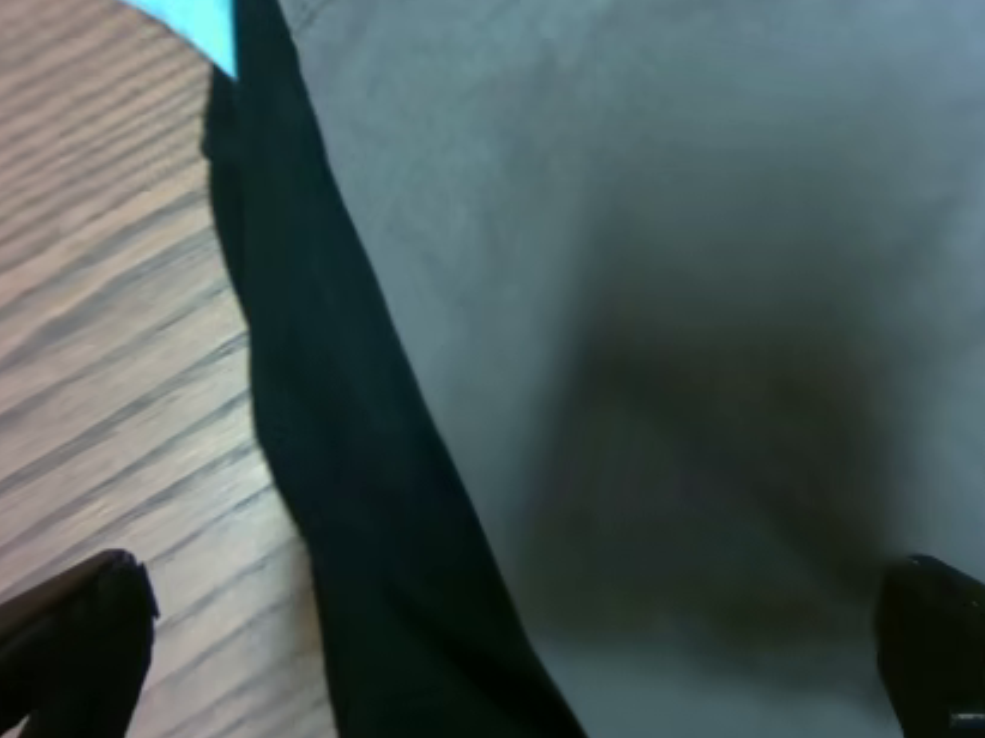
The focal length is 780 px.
**Question:** Would someone who claims the grey cloth at (x=811, y=156) lies right of the image centre be mistaken?
**Answer:** No

**Question:** Which vertical edge of the picture, left or right, is furthest from the grey cloth at (x=811, y=156)?
**Answer:** Left

